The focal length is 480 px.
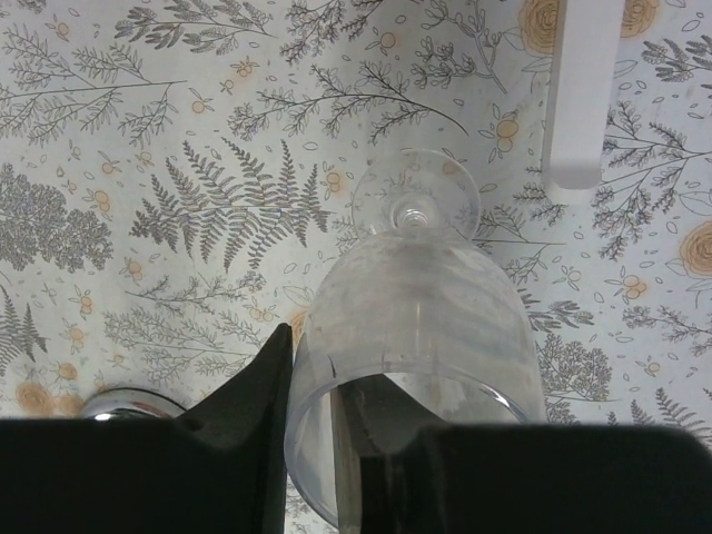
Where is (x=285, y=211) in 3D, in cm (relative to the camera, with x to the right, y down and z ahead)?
(-5.2, -4.0, 34.9)

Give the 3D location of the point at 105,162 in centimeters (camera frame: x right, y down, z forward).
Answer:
(-18.9, -7.9, 34.7)

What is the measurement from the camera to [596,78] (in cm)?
28.6

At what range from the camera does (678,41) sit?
29.3 centimetres

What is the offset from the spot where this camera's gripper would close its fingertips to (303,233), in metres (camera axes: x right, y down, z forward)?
(-0.026, -0.045, 0.205)

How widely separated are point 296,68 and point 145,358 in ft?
0.893

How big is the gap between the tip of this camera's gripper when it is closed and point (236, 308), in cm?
24.7

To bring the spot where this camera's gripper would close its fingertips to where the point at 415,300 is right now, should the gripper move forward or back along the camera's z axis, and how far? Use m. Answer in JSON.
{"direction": "back", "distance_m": 0.028}

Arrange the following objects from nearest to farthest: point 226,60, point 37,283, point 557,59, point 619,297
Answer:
1. point 557,59
2. point 226,60
3. point 619,297
4. point 37,283

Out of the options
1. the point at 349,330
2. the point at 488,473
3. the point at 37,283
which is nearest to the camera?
the point at 488,473

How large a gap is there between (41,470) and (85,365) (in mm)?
453

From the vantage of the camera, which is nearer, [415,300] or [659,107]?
[415,300]

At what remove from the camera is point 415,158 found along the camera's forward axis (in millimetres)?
328

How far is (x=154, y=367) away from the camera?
0.409 meters

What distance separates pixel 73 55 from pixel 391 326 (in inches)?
13.27

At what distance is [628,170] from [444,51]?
13.9cm

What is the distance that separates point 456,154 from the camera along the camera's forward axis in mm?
325

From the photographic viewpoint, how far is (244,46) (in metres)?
0.312

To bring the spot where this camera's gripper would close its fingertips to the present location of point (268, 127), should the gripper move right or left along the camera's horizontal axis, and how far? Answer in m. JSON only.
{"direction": "left", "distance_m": 0.047}

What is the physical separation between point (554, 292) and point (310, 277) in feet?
0.576

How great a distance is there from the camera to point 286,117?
32.6 centimetres

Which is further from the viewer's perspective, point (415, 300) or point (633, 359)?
point (633, 359)

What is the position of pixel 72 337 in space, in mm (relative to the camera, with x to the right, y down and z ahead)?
(-252, 63, 406)

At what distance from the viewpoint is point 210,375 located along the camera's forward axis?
15.96 inches

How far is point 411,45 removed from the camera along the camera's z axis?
0.304 m

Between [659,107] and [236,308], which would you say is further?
[236,308]

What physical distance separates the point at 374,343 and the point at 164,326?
1.090 ft
